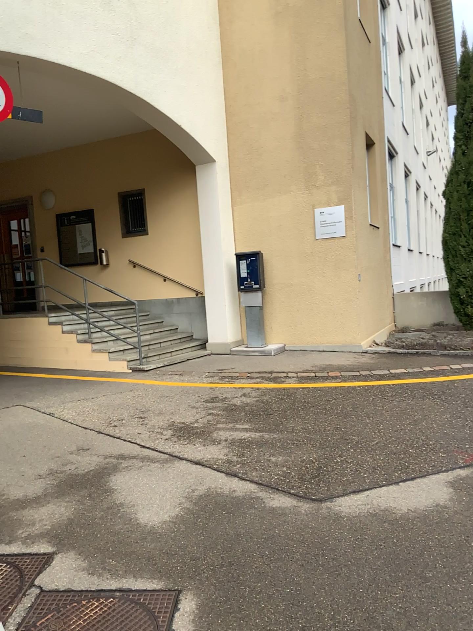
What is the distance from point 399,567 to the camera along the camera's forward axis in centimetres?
260

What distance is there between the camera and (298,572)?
2598mm

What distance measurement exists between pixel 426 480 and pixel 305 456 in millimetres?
919

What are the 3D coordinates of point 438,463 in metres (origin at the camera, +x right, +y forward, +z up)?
(1.49, 3.84, -1.13)

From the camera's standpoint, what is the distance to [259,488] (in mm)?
3611

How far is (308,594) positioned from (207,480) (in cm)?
143

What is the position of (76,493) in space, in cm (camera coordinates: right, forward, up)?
(-111, 364, -128)

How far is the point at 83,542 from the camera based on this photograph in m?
2.98

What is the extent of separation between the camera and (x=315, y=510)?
10.7 ft

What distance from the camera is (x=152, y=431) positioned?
15.9 ft

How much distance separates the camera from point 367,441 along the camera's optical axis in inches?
170

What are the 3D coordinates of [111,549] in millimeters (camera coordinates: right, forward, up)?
(-687, 2887, -1328)

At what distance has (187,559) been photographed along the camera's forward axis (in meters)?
2.75

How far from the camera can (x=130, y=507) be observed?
3381mm
